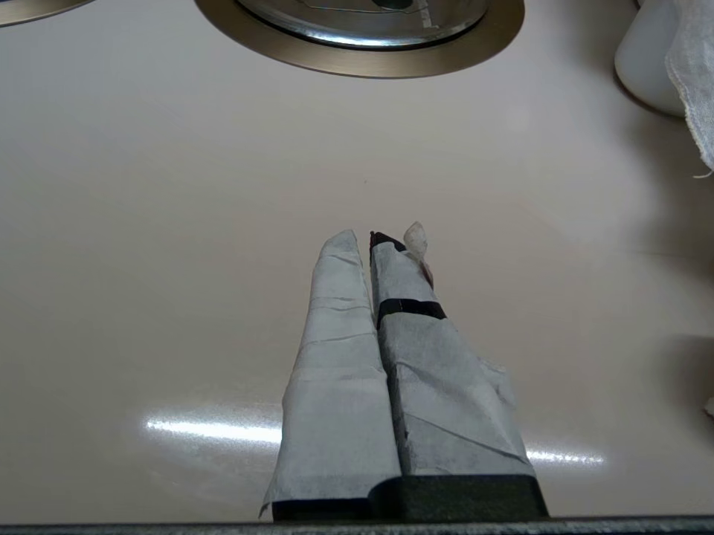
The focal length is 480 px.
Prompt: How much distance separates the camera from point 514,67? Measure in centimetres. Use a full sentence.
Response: Point 514,67 lies at roughly 38.4cm from the camera.

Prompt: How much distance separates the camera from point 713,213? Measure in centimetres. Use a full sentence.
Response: Point 713,213 lies at roughly 30.9cm from the camera.

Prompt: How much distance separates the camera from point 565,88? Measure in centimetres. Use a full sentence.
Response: Point 565,88 lies at roughly 37.5cm from the camera.

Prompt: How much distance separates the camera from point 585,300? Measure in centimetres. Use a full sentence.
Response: Point 585,300 lies at roughly 25.9cm from the camera.

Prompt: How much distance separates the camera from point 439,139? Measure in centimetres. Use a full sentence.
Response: Point 439,139 lies at roughly 32.1cm from the camera.

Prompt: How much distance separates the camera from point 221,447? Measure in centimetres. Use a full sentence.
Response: Point 221,447 lies at roughly 19.3cm from the camera.

